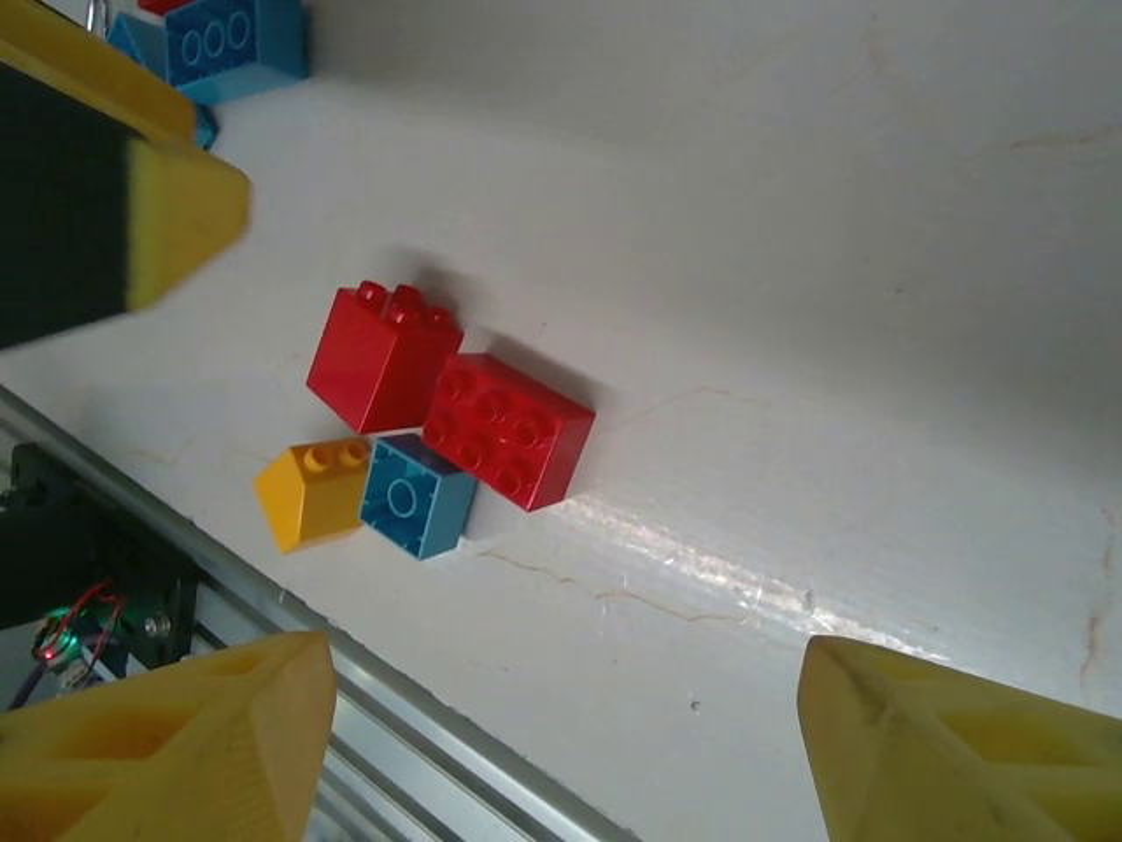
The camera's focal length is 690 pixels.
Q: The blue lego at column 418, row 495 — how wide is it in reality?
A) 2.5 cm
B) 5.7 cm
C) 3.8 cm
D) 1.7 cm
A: C) 3.8 cm
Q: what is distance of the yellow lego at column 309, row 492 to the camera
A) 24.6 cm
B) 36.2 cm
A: A) 24.6 cm
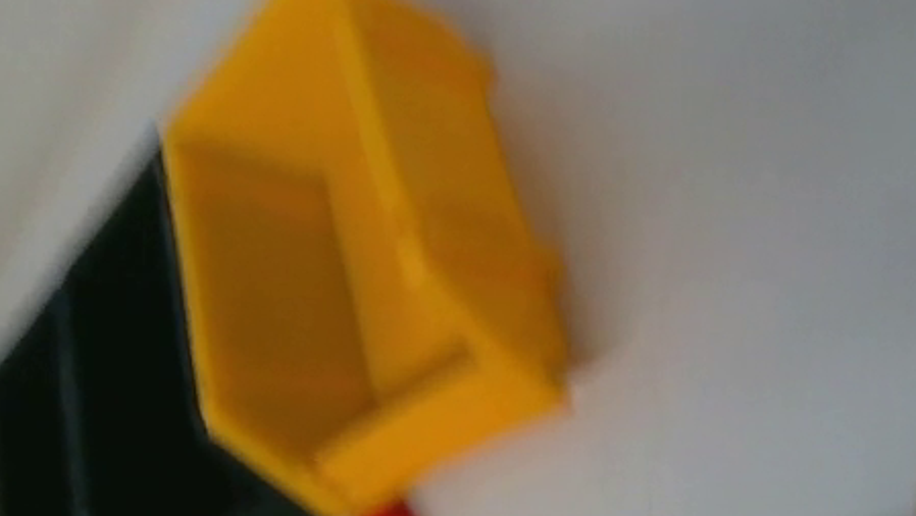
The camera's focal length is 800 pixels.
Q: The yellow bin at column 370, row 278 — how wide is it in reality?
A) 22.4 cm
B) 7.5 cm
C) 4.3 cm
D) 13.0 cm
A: D) 13.0 cm
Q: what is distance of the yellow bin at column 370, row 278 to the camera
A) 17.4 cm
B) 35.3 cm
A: B) 35.3 cm
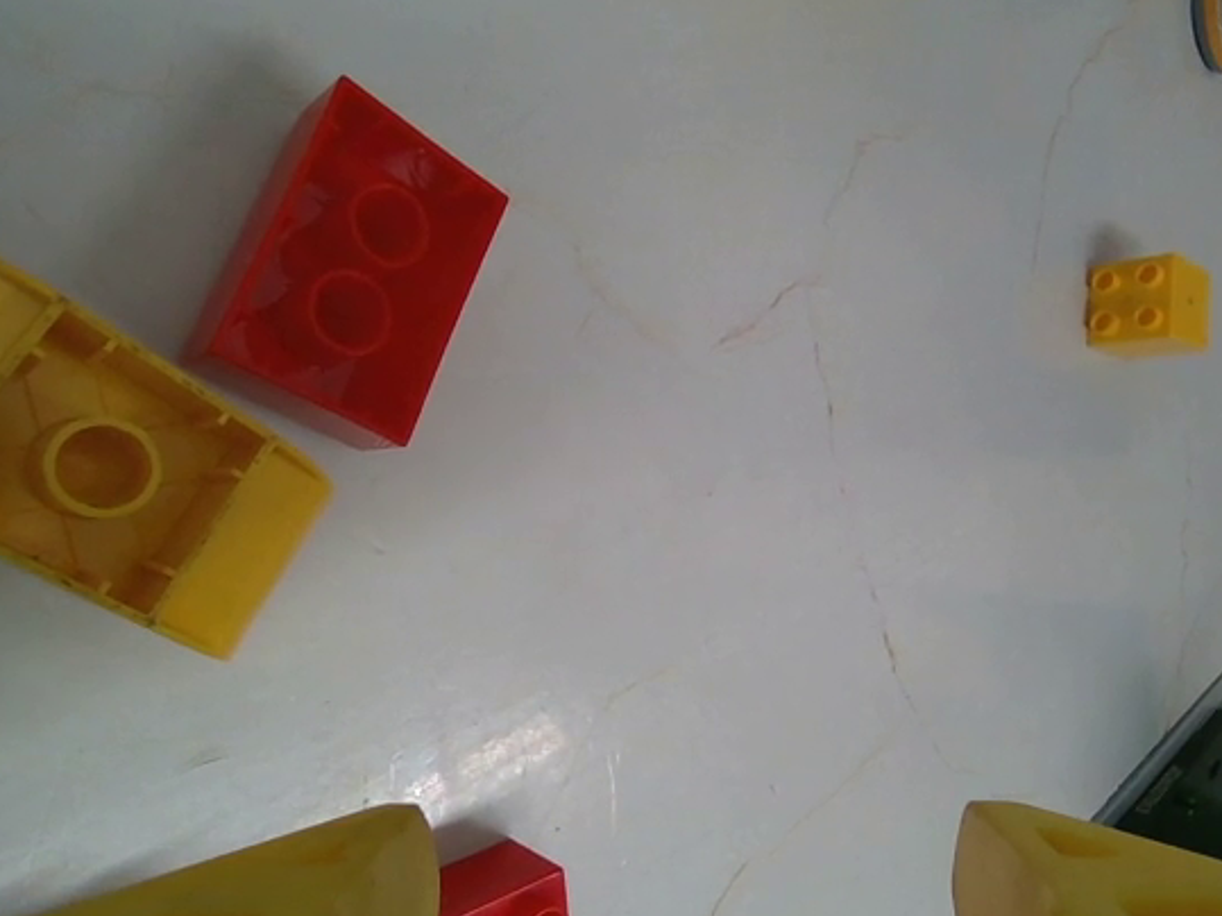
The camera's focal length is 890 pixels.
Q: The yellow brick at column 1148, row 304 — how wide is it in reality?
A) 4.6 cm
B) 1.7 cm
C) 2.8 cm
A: A) 4.6 cm
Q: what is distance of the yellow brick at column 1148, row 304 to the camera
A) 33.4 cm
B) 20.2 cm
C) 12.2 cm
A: A) 33.4 cm
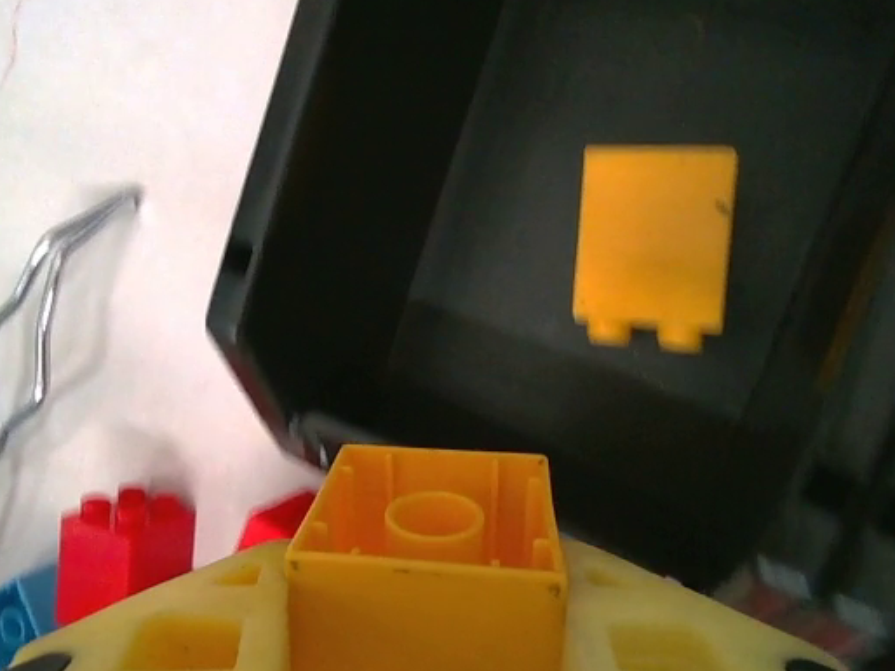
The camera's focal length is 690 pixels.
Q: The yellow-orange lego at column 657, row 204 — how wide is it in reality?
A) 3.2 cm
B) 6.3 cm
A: A) 3.2 cm
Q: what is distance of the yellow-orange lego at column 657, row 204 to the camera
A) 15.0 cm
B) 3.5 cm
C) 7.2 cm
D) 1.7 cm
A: A) 15.0 cm
